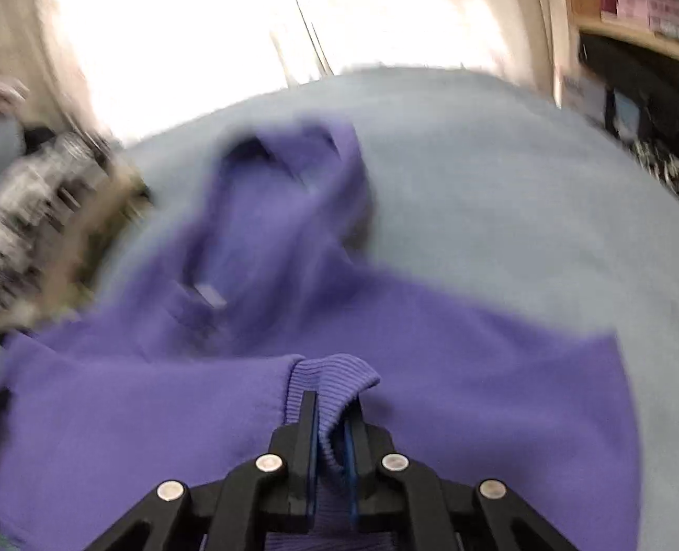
Checking the spot at [154, 499] against the spot at [359, 335], the one with less depth is the spot at [154, 499].
Depth-wise, the spot at [342, 75] exceeds the spot at [365, 211] by 49.0cm.
The segment joining the spot at [342, 75] and the spot at [359, 172] has a length of 71.8cm.
The estimated distance from the spot at [365, 211] to the spot at [154, 499] is 25.9cm.
Comparing how far the spot at [149, 70] and the spot at [359, 172] are from the camera, the farther is the spot at [149, 70].
